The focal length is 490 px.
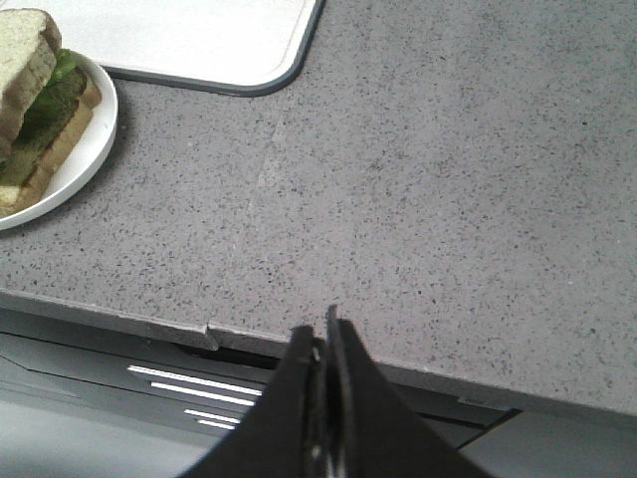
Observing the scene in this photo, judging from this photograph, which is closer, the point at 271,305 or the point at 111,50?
the point at 271,305

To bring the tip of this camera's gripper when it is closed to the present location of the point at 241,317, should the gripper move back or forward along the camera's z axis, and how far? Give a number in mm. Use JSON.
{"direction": "forward", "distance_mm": 191}

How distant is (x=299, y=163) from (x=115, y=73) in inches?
7.25

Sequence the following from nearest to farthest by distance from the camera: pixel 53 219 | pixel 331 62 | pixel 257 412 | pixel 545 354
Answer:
1. pixel 257 412
2. pixel 545 354
3. pixel 53 219
4. pixel 331 62

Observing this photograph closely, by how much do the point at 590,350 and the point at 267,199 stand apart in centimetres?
22.6

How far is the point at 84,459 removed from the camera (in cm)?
98.7

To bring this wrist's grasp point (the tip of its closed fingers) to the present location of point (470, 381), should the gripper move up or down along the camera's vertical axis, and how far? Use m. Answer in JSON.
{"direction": "down", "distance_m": 0.057}

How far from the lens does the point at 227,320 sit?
0.31m

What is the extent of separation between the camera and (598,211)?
0.34 metres

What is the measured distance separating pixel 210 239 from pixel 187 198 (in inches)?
1.58

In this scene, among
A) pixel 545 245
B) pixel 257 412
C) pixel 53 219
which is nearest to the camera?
pixel 257 412

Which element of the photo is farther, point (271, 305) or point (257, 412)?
point (271, 305)

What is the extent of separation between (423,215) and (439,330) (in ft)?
0.27

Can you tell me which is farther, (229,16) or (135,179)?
(229,16)

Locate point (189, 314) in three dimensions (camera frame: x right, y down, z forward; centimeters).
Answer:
(-7.9, 5.5, 30.9)

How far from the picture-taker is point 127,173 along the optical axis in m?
0.37

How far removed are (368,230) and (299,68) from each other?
0.550 ft

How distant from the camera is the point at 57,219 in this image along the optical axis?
13.75 inches

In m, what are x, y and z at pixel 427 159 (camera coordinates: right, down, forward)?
(0.084, -0.051, 0.368)

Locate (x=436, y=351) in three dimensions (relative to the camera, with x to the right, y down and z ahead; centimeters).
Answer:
(7.2, 7.4, 29.3)

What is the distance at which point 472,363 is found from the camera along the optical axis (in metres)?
0.29

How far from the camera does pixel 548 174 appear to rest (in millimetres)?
358

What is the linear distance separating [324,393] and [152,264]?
10.18 inches

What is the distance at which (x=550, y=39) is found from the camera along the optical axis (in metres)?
0.43

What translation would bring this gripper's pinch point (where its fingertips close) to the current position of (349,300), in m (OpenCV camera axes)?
(0.019, 0.014, 0.195)

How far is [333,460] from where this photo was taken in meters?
0.10

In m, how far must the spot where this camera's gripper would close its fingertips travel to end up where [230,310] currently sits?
0.20
